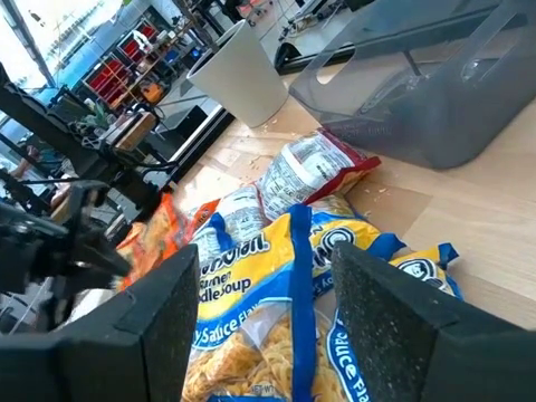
Current distance from fingertips to the grey bin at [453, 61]? (in cm) Answer in JSON.
Answer:
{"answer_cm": 21.6}
How far forward of the tool tip is the packet at [317, 166], along the tool axis? (in cm) Answer in JSON.
Answer:
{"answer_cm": 23.9}
In order to align with the packet at [317, 166], should the arm translate left or right? Answer in JSON.
Answer:
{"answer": "right"}
